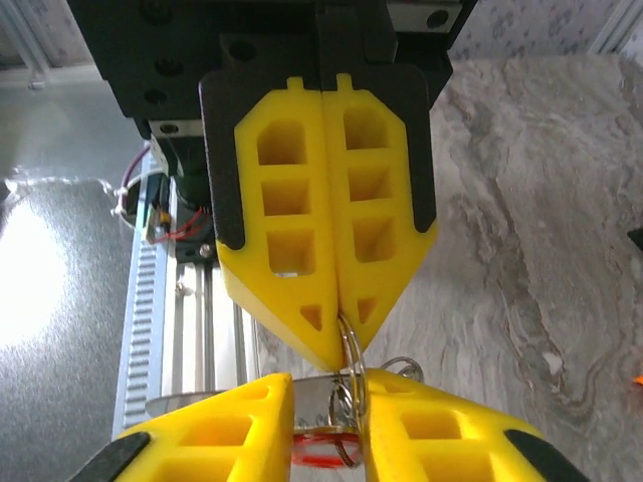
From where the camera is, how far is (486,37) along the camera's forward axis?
0.727m

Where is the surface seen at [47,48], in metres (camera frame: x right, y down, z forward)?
(-0.430, -0.302, 0.607)

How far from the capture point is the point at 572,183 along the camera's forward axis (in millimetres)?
534

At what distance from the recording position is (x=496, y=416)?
6.9 centimetres

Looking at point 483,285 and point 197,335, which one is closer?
point 197,335

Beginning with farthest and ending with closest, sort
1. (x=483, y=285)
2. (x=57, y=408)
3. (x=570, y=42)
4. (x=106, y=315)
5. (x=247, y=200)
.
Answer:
(x=570, y=42) → (x=483, y=285) → (x=106, y=315) → (x=57, y=408) → (x=247, y=200)

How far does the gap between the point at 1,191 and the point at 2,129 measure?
0.121 metres

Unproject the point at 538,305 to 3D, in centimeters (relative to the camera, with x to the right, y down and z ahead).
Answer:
(23.6, 7.1, 42.8)

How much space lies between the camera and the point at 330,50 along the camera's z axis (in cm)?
8.8

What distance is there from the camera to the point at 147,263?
0.434m

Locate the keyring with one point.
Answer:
(348,346)

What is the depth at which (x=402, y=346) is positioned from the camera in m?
0.395

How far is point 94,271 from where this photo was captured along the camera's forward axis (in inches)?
16.74

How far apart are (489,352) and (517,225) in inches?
7.04

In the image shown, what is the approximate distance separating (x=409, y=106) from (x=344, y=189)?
0.026 m

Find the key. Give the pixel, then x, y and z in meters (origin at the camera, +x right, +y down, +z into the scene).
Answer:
(319,447), at (-0.001, 0.051, 0.097)

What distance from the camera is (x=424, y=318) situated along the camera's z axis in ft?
1.355

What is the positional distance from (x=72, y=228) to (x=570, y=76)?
2.647 ft

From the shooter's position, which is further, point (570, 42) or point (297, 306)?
point (570, 42)
